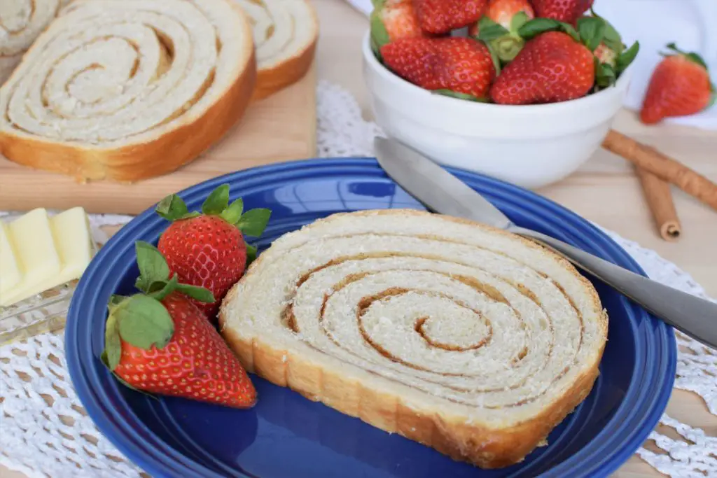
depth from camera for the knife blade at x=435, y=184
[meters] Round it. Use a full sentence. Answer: The distance from the camera to the knife blade at x=435, y=184 is 0.43 m.
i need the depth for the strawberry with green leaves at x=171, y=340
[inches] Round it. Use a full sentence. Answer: The strawberry with green leaves at x=171, y=340 has a depth from the camera of 13 in.
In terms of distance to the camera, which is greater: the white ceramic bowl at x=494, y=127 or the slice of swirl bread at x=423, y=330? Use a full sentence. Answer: Of the white ceramic bowl at x=494, y=127 and the slice of swirl bread at x=423, y=330, the more distant from the viewpoint is the white ceramic bowl.
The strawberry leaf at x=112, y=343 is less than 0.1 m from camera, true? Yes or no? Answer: No.
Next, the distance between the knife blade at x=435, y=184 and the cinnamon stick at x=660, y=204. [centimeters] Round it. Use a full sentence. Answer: The distance of the knife blade at x=435, y=184 from the cinnamon stick at x=660, y=204 is about 11 cm.
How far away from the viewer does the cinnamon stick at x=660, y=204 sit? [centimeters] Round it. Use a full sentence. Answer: The estimated depth of the cinnamon stick at x=660, y=204 from the camera is 46 cm.
